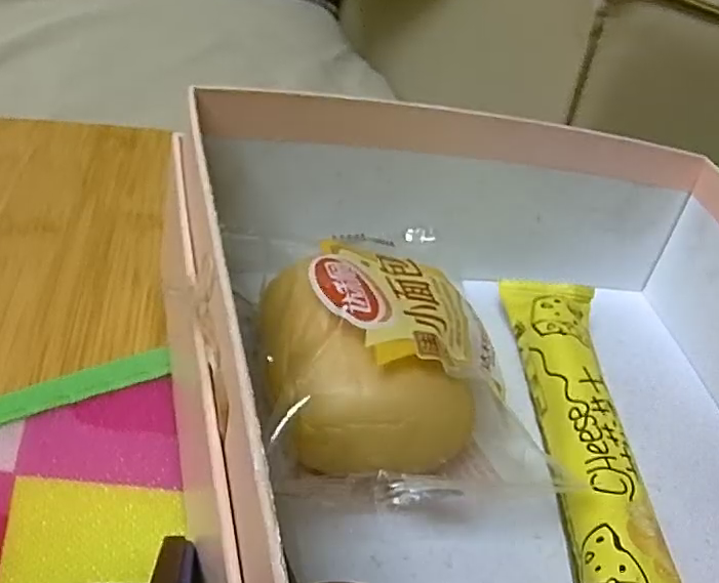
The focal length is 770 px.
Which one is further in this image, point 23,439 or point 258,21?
point 258,21

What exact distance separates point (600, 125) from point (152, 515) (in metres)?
0.305

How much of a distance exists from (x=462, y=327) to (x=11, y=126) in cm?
24.0

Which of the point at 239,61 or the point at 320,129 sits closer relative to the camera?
the point at 320,129

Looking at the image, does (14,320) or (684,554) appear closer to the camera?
(684,554)

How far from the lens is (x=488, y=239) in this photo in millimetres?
248

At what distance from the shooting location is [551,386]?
0.725 ft

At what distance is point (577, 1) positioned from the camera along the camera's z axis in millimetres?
361

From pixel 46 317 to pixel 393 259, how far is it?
0.110 metres

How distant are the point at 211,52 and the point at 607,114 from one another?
35.6 cm

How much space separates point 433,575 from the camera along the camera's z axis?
169 millimetres

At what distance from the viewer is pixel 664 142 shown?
386 mm

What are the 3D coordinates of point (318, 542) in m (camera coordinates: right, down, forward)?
(-0.009, 0.058, 0.172)

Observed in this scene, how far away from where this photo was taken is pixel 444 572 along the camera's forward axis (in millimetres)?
171

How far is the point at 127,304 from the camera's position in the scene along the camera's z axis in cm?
24.1

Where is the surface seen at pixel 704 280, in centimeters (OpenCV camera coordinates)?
(12.3, -0.6, 25.3)

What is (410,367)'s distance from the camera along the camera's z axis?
0.181 m
